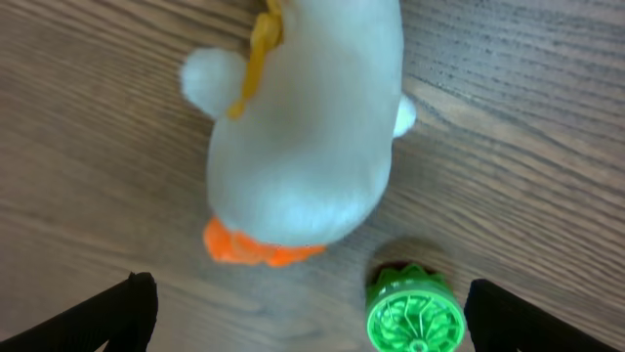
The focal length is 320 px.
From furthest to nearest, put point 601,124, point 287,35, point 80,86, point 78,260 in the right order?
point 78,260, point 80,86, point 601,124, point 287,35

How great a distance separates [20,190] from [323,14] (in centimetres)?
22.6

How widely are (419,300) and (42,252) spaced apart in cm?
25.0

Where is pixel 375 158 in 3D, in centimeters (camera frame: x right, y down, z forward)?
(2.0, -0.6, 10.6)

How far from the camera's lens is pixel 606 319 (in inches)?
6.91

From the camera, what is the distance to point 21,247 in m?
0.22

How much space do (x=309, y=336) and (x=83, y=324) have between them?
0.553 feet

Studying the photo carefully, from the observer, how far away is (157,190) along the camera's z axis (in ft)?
0.62

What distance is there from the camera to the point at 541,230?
16.4 cm

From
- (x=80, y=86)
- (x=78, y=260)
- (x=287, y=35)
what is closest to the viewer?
(x=287, y=35)

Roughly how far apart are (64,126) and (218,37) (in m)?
0.11

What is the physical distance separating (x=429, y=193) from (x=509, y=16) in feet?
0.29

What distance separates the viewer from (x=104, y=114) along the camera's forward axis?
0.18 m

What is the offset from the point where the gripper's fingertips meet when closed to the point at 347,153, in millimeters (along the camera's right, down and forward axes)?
(11, -41, 5)

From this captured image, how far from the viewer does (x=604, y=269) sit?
0.17m

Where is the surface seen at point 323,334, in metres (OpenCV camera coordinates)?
(0.006, 0.103, 0.207)

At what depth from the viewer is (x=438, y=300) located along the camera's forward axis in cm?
16.1

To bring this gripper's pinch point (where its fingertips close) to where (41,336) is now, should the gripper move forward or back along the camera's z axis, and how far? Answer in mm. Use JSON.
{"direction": "back", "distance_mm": 36}

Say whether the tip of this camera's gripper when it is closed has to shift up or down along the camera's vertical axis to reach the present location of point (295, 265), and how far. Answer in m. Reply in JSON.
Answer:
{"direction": "down", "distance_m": 0.020}

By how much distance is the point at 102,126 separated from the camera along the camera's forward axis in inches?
7.08

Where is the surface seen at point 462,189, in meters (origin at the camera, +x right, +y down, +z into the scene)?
(0.077, 0.006, 0.163)

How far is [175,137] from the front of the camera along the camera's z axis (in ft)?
0.58

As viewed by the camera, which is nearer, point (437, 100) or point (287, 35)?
point (287, 35)

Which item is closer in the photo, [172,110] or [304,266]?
[172,110]

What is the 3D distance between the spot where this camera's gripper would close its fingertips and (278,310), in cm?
12.5

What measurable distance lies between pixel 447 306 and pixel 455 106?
10.0 centimetres
